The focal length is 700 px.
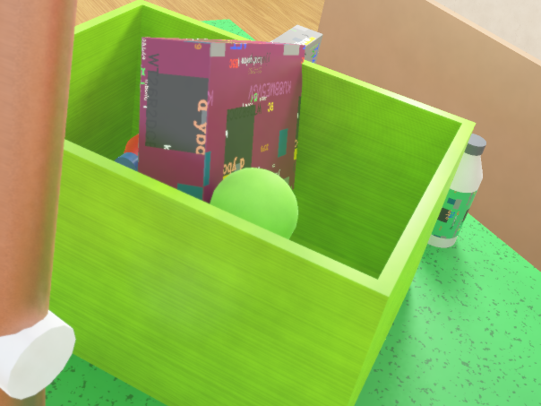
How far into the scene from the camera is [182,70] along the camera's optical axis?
1.788 ft

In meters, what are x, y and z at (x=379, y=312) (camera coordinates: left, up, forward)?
(-0.073, -0.073, 0.472)

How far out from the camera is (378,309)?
471 millimetres

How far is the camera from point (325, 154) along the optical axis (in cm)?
77.4

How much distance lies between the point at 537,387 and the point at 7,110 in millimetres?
605

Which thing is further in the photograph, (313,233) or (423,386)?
(313,233)

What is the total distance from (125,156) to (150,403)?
0.830 ft

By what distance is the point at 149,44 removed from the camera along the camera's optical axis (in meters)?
0.551

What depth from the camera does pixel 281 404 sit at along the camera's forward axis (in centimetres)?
55.9

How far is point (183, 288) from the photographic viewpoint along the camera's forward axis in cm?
54.4

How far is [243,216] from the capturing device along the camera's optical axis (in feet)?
1.752

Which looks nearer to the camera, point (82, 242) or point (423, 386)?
point (82, 242)

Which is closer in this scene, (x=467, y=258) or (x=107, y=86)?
(x=107, y=86)

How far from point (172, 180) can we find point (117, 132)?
12.13 inches

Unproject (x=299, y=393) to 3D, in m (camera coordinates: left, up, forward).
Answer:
(-0.022, -0.146, 0.544)

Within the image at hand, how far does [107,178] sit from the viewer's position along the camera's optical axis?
52.3 centimetres

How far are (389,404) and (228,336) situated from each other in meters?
0.211
